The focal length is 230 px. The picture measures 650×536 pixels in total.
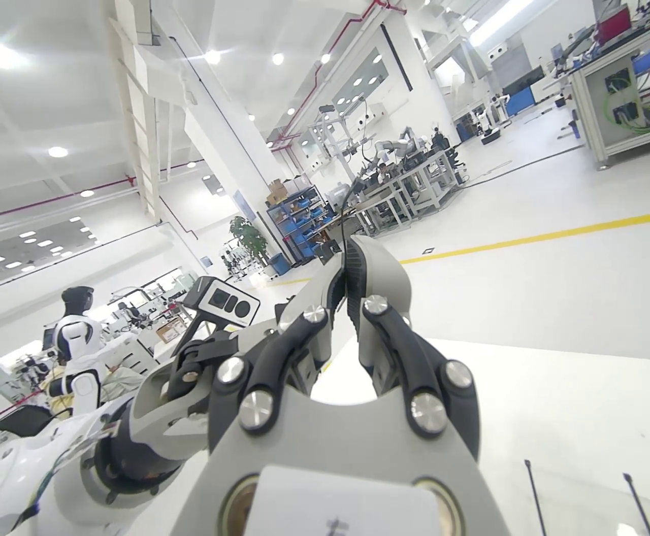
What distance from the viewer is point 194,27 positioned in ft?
12.454

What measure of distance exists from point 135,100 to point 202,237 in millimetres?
3215

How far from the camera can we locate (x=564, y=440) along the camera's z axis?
260 millimetres

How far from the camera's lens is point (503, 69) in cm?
508.3

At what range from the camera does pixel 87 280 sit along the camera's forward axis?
5.058 m

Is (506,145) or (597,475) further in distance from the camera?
(506,145)

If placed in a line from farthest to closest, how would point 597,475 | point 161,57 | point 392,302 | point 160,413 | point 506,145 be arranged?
1. point 506,145
2. point 161,57
3. point 597,475
4. point 160,413
5. point 392,302

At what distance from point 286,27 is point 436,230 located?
4907mm

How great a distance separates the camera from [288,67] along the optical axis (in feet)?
17.222

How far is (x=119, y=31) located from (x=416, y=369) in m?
5.810

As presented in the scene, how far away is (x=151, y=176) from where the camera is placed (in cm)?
545.4

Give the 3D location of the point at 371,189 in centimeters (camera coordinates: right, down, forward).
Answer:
(50.2, -113.2, 415.3)

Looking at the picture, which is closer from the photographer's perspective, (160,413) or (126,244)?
(160,413)

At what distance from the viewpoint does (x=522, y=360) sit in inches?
14.35

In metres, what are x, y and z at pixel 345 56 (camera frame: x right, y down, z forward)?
(0.012, -4.720, 5.494)

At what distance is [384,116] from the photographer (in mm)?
5901

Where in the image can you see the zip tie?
[343, 221]

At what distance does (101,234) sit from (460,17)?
973.6cm
